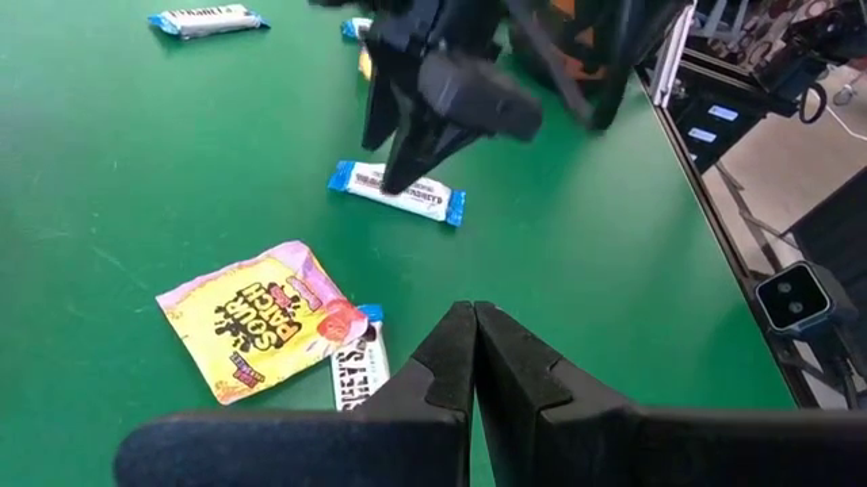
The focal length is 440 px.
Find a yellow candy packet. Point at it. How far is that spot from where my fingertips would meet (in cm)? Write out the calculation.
Where the fingertips would meet: pixel (477, 323), depth: about 11.0 cm
Yellow candy packet: pixel (263, 317), depth: about 22.1 cm
Ahead = object depth - fingertip depth = 22.1 - 11.0 = 11.1 cm
Right of the fingertips: about -9.7 cm
Down from the fingertips: about 1.6 cm
Straight-line distance = sqrt(ahead^2 + right^2 + down^2) = sqrt(11.1^2 + (-9.7)^2 + 1.6^2) = 14.8 cm
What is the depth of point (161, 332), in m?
0.212
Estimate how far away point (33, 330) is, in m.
0.196
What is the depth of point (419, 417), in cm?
3.5
